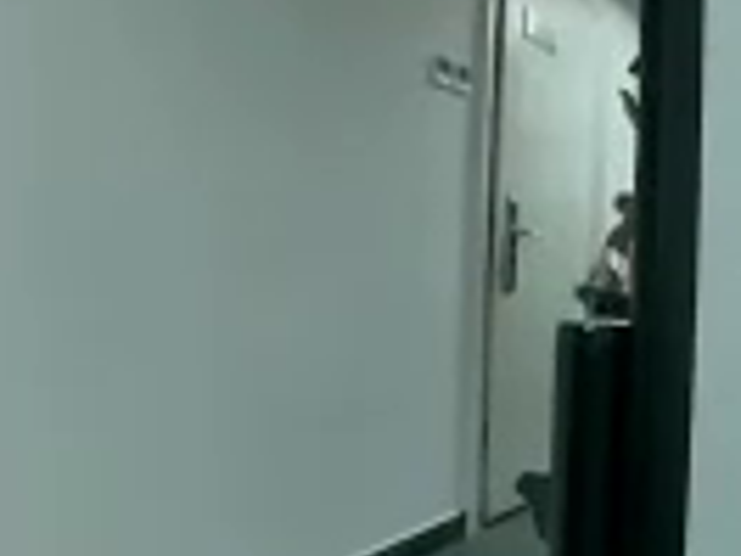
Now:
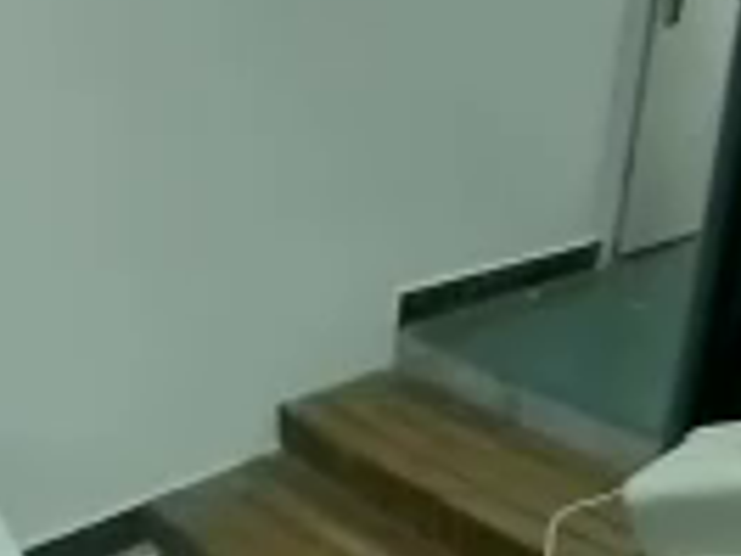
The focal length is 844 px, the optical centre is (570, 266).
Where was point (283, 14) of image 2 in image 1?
[135, 335]
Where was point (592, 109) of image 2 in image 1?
[440, 385]
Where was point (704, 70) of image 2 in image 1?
[542, 328]
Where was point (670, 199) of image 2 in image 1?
[524, 451]
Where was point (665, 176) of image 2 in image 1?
[517, 433]
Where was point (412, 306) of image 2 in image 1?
out of view
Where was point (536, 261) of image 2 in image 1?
[404, 542]
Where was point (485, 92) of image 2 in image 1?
[336, 385]
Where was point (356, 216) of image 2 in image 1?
[221, 524]
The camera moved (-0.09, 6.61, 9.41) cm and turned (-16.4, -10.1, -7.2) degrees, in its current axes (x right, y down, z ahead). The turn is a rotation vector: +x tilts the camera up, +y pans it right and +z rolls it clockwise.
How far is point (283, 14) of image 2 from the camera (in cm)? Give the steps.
Match in image 1: (135, 335)
Lens distortion: too large to triangulate
Estimated depth ≈ 149.8 cm
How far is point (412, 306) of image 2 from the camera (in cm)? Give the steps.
Match in image 1: out of view, so can't triangulate
Estimated depth ≈ 201.9 cm
